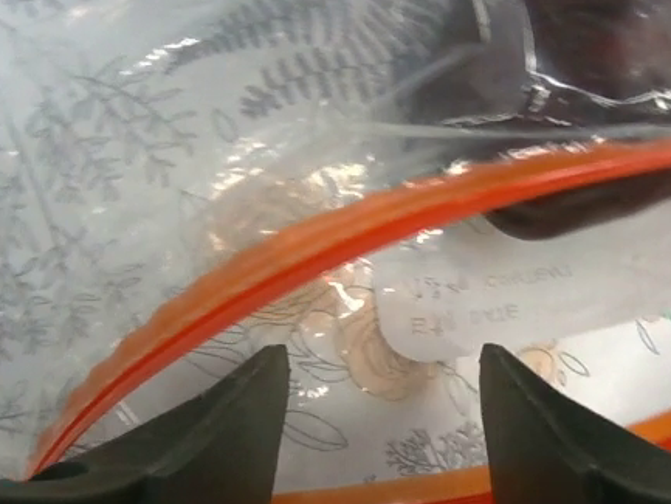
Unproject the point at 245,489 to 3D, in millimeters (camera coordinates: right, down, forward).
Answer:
(-16, 43, 108)

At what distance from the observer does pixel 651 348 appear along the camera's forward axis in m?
0.18

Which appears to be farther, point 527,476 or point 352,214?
point 352,214

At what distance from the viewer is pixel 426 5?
0.18 m

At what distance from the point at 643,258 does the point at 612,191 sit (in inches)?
1.37

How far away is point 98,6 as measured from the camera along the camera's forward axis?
0.17m

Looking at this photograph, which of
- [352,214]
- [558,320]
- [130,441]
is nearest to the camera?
[130,441]

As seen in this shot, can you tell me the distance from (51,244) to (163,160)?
0.113ft

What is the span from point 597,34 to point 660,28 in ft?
0.08

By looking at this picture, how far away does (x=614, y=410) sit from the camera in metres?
0.17

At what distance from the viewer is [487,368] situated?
0.14 meters

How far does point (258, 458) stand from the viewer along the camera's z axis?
0.12m

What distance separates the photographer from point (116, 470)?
76 millimetres

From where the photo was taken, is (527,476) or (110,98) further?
(110,98)

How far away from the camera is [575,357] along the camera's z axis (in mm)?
173

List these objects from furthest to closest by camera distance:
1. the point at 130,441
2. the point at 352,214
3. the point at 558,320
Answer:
the point at 558,320 → the point at 352,214 → the point at 130,441

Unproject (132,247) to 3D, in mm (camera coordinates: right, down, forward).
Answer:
(-51, -1, 160)

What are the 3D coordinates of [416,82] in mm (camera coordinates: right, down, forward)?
(23, -48, 173)

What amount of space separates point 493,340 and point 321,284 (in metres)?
0.05

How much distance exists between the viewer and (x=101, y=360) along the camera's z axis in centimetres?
15.6

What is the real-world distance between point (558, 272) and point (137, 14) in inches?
5.29

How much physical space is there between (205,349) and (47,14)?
9.4cm
